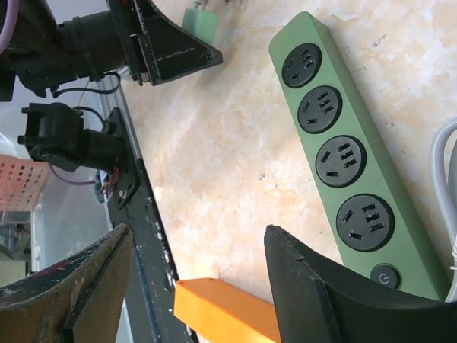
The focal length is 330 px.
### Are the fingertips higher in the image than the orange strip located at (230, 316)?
yes

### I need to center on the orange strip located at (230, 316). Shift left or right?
right

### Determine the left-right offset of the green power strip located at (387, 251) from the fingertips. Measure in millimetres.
109 to the right

